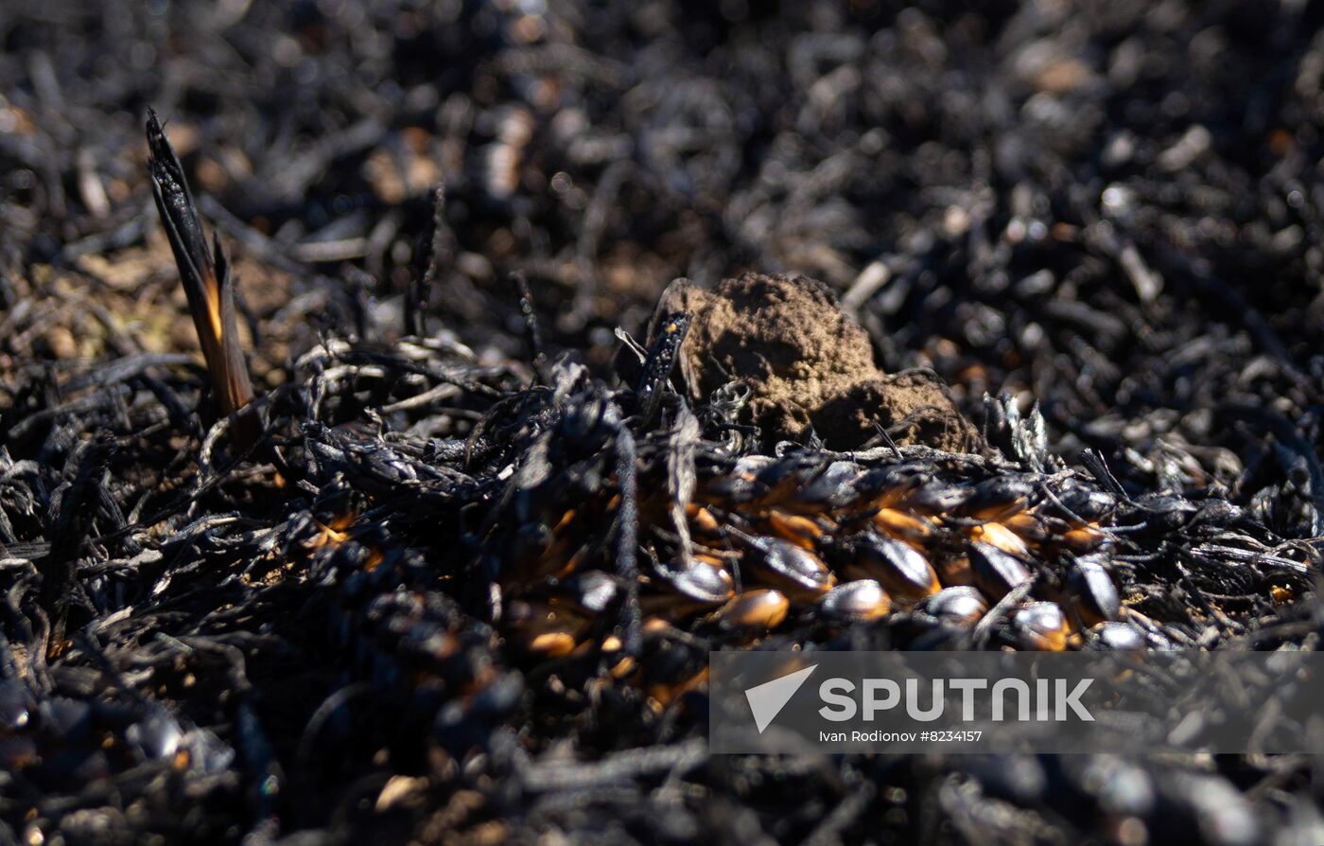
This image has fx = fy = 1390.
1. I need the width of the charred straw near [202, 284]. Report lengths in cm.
A gripper closing on the charred straw near [202, 284] needs an opening of about 0.6 centimetres.
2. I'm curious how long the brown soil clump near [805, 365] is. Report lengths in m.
Judging from the image, the brown soil clump near [805, 365] is about 0.047 metres long.
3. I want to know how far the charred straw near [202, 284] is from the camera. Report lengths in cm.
In camera coordinates, the charred straw near [202, 284] has a depth of 18.5 centimetres.
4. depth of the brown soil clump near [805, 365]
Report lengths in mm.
The z-distance from the camera to the brown soil clump near [805, 365] is 188 millimetres.
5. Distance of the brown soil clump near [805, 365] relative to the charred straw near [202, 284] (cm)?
The real-world distance between the charred straw near [202, 284] and the brown soil clump near [805, 365] is approximately 8.1 centimetres.
